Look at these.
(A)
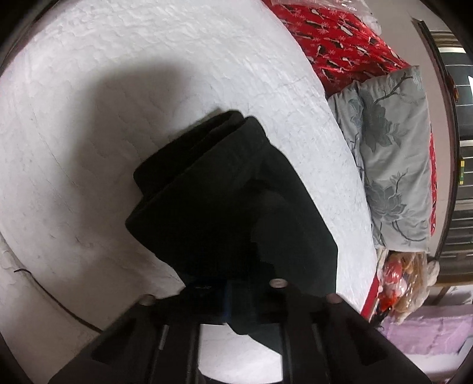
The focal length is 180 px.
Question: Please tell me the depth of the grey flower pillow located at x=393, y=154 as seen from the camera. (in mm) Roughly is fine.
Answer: Approximately 327 mm.

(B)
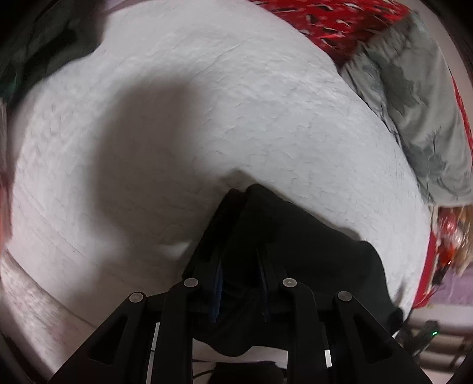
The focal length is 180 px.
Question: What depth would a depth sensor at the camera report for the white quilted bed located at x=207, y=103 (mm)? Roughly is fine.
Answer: Approximately 137 mm.

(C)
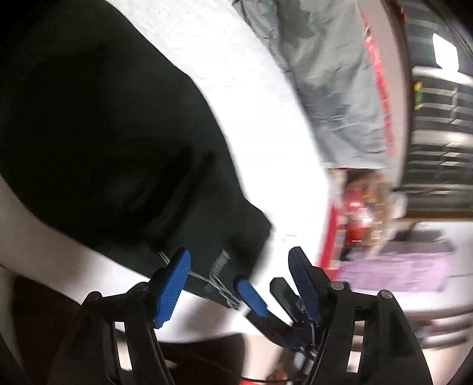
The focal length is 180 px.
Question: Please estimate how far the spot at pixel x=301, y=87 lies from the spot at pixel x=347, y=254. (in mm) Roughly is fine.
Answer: Approximately 1218 mm.

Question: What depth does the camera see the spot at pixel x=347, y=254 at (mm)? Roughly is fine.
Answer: Approximately 1144 mm.

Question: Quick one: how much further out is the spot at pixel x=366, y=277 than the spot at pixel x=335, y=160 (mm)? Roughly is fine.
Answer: Approximately 1115 mm.

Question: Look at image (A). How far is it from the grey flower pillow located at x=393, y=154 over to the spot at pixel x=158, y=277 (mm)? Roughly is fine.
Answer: Approximately 526 mm.

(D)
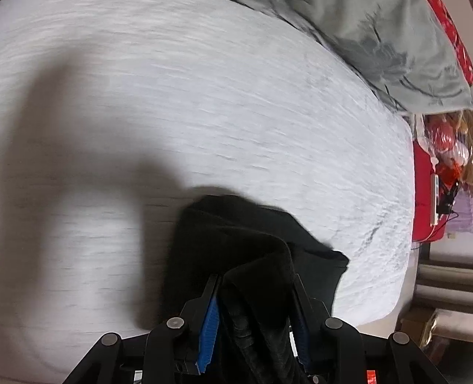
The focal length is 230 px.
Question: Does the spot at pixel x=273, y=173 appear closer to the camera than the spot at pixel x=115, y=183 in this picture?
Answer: Nope.

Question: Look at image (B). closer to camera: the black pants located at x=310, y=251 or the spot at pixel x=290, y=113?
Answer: The black pants located at x=310, y=251.

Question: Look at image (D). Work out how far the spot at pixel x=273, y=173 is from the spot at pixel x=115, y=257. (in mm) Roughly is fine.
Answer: Approximately 196 mm.

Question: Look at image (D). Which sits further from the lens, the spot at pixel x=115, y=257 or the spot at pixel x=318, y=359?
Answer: The spot at pixel x=115, y=257.

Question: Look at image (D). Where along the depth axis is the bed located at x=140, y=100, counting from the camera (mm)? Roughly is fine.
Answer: Approximately 201 mm.

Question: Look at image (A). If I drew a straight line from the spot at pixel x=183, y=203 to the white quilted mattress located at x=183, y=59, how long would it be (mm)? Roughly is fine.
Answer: Approximately 142 mm.

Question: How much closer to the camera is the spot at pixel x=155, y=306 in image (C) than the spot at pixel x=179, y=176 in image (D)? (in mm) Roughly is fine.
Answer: 151 mm.

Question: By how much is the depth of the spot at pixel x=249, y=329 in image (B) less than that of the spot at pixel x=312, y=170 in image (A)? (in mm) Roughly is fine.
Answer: 133 mm.

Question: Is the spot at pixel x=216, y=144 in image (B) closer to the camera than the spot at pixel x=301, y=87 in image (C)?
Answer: Yep.

